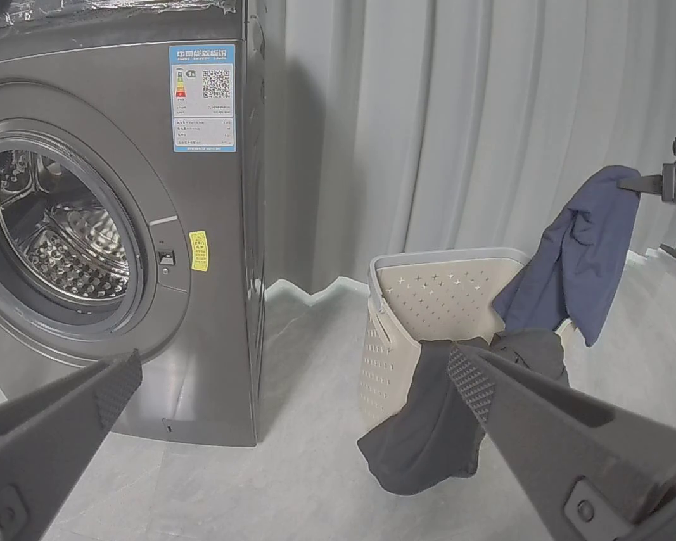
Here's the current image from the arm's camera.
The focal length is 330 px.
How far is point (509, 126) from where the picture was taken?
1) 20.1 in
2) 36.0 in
2)
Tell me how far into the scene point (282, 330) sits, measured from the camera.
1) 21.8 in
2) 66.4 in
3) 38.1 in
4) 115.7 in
3)
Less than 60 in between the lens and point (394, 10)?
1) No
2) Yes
2)
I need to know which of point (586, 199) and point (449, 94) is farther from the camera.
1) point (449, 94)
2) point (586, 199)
1)
